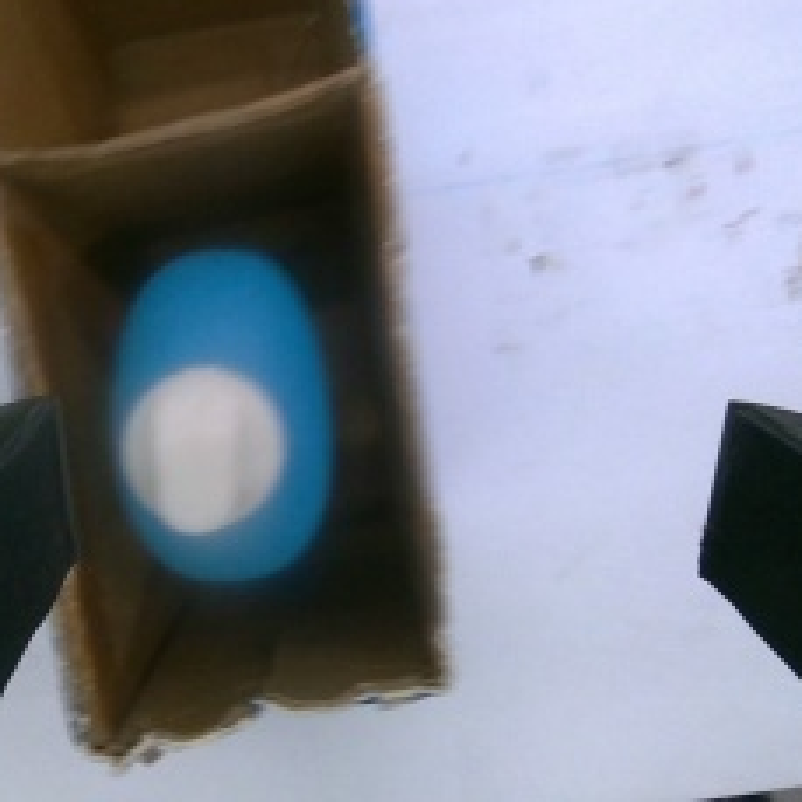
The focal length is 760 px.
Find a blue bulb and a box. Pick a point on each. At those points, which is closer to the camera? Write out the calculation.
Blue bulb: pixel (222, 436), depth ≈ 15.8 cm
Box: pixel (222, 47), depth ≈ 33.5 cm
Comparison: 15.8 < 33.5
Answer: blue bulb
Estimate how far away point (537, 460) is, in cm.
34.5
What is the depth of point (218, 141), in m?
0.197
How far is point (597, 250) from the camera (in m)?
0.343
